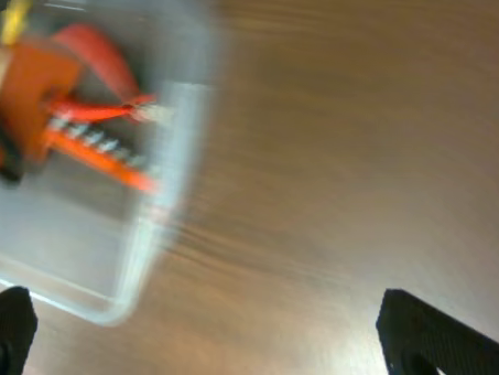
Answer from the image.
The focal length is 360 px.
> How much reach is still needed along the approach axis to get level with the container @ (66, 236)?
a. 0.396 meters b. 0.270 meters c. 0.184 meters
c
> lateral offset of the container from the gripper fingers?
a. left by 0.121 meters b. right by 0.121 meters
a
